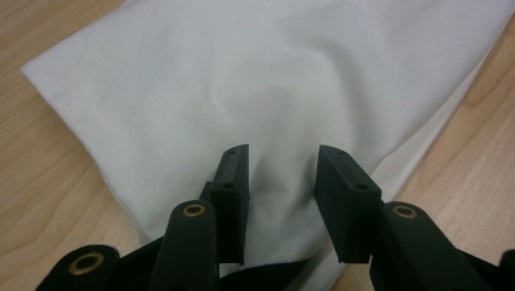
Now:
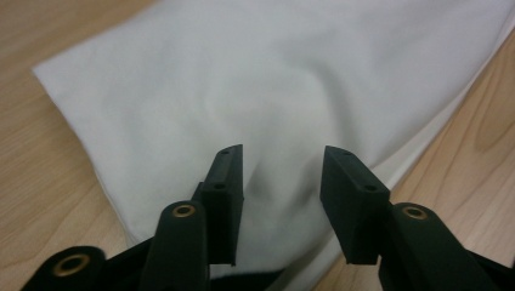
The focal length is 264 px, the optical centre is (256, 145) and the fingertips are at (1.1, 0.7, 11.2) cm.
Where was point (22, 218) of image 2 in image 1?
[19, 206]
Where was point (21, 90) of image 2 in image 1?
[3, 80]
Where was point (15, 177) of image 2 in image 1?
[7, 167]
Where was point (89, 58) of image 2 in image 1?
[81, 53]
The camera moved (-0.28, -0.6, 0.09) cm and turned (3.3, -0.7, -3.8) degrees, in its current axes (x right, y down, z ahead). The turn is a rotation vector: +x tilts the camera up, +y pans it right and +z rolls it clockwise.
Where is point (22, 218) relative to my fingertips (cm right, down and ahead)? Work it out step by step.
Match in image 1: (19, 206)
Lens distortion: small, but the parallax is too slight for a reliable depth
Depth ≈ 12.2 cm
Right of the camera = (x - centre x) * depth / focal length = (22 - 256) * 12.2 / 264 = -10.8 cm
Down from the camera = (y - centre y) * depth / focal length = (218 - 145) * 12.2 / 264 = 3.4 cm
From the fingertips = (right, down, depth) - fingertips = (-10.8, 3.4, 12.2) - (1.1, 0.7, 11.2) = (-11.9, 2.7, 1.0) cm
Between the fingers? no
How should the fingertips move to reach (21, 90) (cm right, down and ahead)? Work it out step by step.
Match in image 1: (3, 80)
Lens distortion: small
With the camera's turn undone = (3, 80) rotated by (-3.3, 0.7, 3.8) degrees = (17, 81)
Shift in y = 81 - 90 = -9 px, too small to triangulate
Depth ≈ 16.9 cm
Right of the camera ≈ -15.2 cm
Down from the camera ≈ -3.6 cm
From the fingertips = (right, down, depth) - fingertips = (-15.2, -3.6, 16.9) - (1.1, 0.7, 11.2) = (-16.3, -4.3, 5.7) cm
Between the fingers? no
